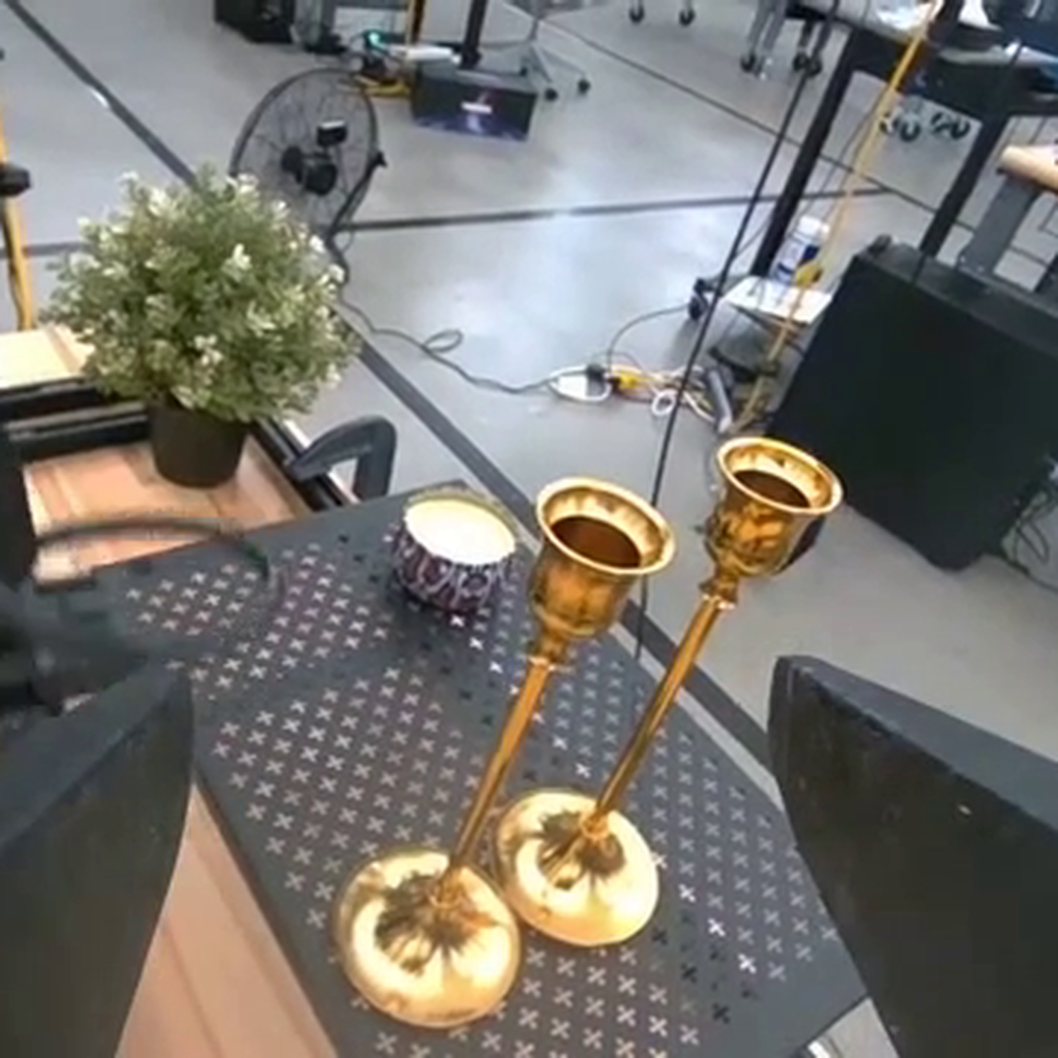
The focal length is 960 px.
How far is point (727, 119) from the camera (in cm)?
516.0
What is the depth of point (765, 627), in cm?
203.4
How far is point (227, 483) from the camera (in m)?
0.733
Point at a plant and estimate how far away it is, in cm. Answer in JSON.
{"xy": [195, 295], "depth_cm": 59.5}
